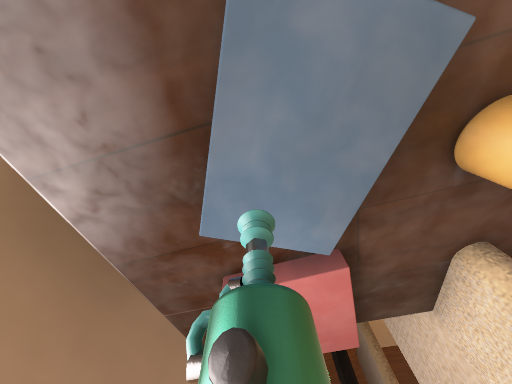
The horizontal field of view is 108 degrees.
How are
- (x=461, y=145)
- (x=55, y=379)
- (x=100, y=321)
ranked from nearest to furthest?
1. (x=461, y=145)
2. (x=55, y=379)
3. (x=100, y=321)

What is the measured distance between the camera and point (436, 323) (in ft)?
1.054

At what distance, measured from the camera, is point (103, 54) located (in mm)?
133

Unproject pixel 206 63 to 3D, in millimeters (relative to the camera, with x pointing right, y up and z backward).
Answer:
(-36, 95, -138)

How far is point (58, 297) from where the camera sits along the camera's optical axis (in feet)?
1.055

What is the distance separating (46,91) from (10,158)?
0.081 m

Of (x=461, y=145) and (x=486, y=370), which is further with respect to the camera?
(x=486, y=370)

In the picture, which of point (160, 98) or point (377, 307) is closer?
point (160, 98)

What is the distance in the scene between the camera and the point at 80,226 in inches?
8.25

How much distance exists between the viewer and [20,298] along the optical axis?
0.913 ft

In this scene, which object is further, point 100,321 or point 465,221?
point 100,321

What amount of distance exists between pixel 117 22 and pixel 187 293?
0.306 m

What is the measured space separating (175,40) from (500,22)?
0.746ft

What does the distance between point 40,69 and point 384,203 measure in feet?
1.061

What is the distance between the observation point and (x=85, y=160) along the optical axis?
0.172 m

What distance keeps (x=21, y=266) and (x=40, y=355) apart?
0.452ft

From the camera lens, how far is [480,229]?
0.229 m

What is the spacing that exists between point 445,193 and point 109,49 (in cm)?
33.2

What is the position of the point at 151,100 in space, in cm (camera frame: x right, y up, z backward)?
(-8.3, 7.3, -14.9)

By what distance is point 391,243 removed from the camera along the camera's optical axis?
0.237 metres

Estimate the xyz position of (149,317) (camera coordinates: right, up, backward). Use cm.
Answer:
(-28.1, -33.2, -49.3)

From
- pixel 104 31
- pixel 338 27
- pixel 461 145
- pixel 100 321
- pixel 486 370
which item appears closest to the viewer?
pixel 338 27

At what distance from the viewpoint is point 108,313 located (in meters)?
0.395
